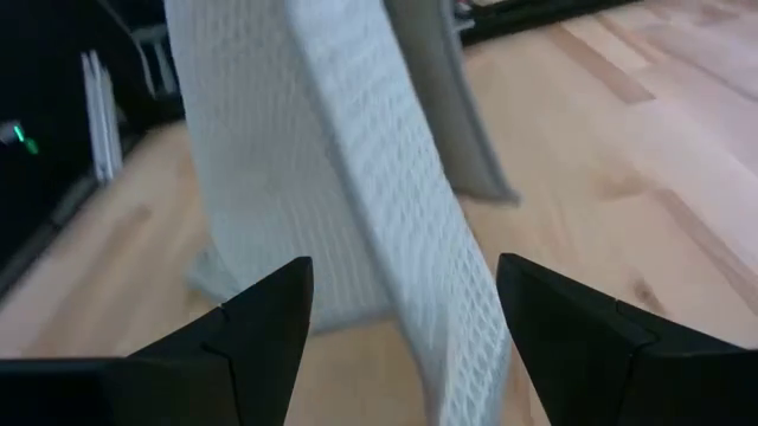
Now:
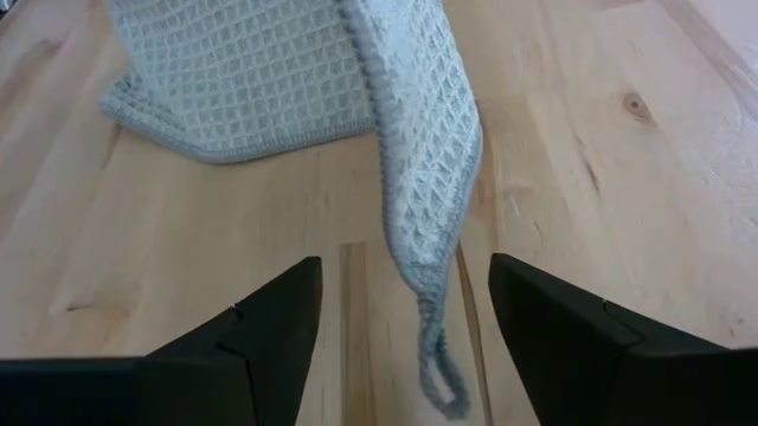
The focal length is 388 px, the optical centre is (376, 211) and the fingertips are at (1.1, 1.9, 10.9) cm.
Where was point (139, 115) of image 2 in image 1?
[212, 285]
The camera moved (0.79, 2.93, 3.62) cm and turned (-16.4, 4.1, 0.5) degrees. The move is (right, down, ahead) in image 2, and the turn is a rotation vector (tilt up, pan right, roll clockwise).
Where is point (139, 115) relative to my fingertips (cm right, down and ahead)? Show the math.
Same point in image 1: (212, 285)
Lens distortion: small
With the camera's turn undone = (212, 285) rotated by (16.4, -4.1, -0.5) degrees = (181, 175)
Parallax in y = 175 - 115 = 60 px
Pixels from centre = 175 - 211 = -36 px
Depth = (focal length * move down - pixels from centre * move ahead) / parallax = (388 * 2.93 - (-36) * 3.62) / 60 = (1136.84 - (-130.32)) / 60 = 1267.16 / 60 = 21.1 cm
Right of the camera ≈ -13.0 cm
Down from the camera ≈ -5.3 cm
Offset = (right, down, depth) - fingertips = (-13.0, -5.3, 21.1) - (1.1, 1.9, 10.9) = (-14.1, -7.2, 10.2) cm
Would the fingertips close on that exact spot? no
